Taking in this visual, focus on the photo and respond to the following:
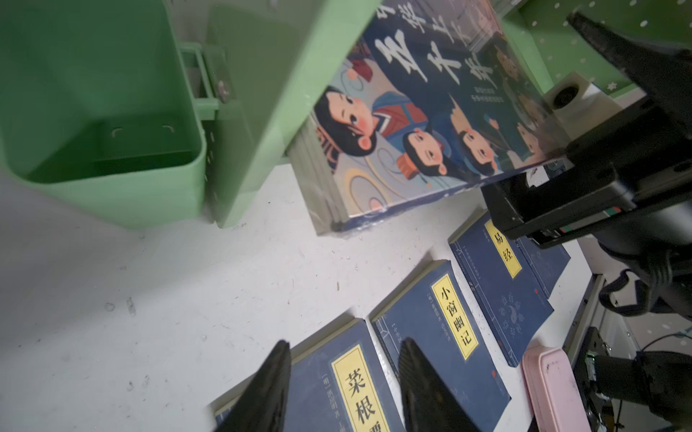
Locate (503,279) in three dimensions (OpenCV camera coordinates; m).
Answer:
(0.244, 0.099, 0.374)

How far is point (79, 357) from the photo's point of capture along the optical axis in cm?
14.5

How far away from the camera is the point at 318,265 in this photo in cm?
23.9

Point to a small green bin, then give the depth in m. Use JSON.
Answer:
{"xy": [105, 150], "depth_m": 0.170}

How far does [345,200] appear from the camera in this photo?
82mm

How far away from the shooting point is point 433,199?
0.105 meters

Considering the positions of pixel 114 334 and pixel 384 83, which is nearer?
pixel 384 83

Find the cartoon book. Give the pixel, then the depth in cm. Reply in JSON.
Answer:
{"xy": [431, 123], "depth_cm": 12.3}

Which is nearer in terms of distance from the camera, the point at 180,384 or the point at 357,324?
the point at 180,384

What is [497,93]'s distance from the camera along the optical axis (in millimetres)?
174

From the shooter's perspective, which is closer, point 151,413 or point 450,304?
point 151,413

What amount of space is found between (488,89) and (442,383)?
6.87 inches

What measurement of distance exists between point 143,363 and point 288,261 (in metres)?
0.114

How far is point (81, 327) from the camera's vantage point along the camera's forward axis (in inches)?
5.86

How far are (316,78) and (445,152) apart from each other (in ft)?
0.259

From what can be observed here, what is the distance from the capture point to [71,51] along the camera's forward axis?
0.127 meters

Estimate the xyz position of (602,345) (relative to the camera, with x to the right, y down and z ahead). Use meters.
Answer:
(0.524, 0.256, 0.493)

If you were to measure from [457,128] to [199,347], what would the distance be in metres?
0.218

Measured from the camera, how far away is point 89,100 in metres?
0.154
